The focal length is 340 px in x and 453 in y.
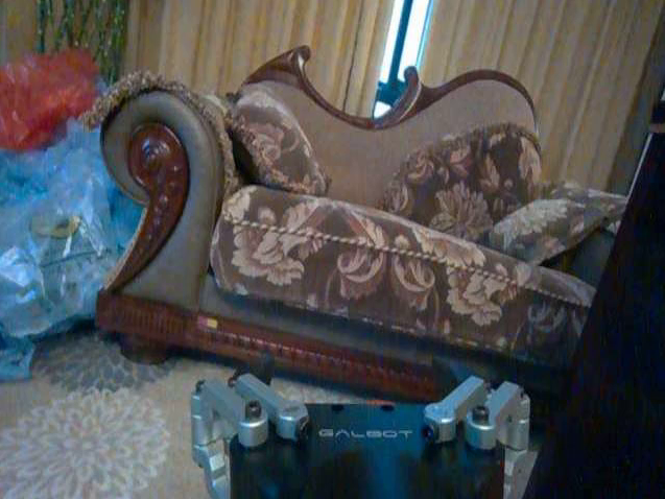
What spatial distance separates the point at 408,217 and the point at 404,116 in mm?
553

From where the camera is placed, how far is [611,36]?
248.8cm

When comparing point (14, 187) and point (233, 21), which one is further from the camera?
point (233, 21)

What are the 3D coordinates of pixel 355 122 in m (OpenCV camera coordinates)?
(0.123, -0.511, 1.829)

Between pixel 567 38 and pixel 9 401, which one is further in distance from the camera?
pixel 567 38

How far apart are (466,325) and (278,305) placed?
0.56 meters

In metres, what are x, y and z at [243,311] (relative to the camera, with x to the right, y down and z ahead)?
(-0.263, 0.138, 1.005)

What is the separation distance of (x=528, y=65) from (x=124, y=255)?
8.922ft

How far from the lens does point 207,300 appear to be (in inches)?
38.98

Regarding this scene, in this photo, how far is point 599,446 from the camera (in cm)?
66.4

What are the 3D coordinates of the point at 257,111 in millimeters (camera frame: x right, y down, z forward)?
(-227, -313, 1029)

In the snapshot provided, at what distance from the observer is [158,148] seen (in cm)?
88.5

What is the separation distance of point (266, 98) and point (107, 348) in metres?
0.78

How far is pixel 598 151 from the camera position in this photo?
2.66 m

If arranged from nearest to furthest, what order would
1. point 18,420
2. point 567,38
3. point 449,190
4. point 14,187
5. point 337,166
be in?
point 18,420
point 14,187
point 449,190
point 337,166
point 567,38

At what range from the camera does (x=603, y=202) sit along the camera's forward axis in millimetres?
1345

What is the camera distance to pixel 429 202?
156.5 cm

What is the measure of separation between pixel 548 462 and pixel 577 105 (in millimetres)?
2581

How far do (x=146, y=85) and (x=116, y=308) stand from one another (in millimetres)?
466

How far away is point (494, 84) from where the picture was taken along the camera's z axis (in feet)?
6.22

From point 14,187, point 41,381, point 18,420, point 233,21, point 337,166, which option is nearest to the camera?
point 18,420

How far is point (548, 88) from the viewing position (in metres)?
2.51

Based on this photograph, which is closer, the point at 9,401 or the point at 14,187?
the point at 9,401
